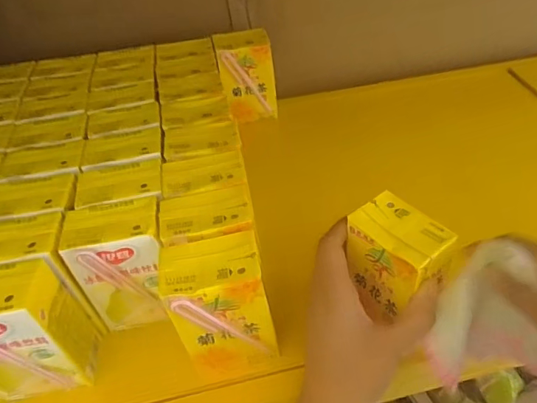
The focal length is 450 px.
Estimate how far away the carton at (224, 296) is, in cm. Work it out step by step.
Edge pixels: (202, 239), (231, 374)
Real size ≈ 9.8 cm
Size in the image = √((231 − 202)² + (374 − 239)²) = 138 px
Depth = focal length × real size ÷ size in the image = 450 × 9.8 ÷ 138 = 32.0 cm
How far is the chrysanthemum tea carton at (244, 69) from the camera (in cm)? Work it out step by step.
Edge pixels: (238, 31), (253, 121)
Real size ≈ 11.3 cm
Size in the image = √((253 − 238)² + (121 − 31)²) = 91 px
Depth = focal length × real size ÷ size in the image = 450 × 11.3 ÷ 91 = 55.9 cm
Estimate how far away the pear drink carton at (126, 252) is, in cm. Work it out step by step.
Edge pixels: (115, 203), (115, 330)
Real size ≈ 9.8 cm
Size in the image = 330 − 203 = 127 px
Depth = focal length × real size ÷ size in the image = 450 × 9.8 ÷ 127 = 34.7 cm
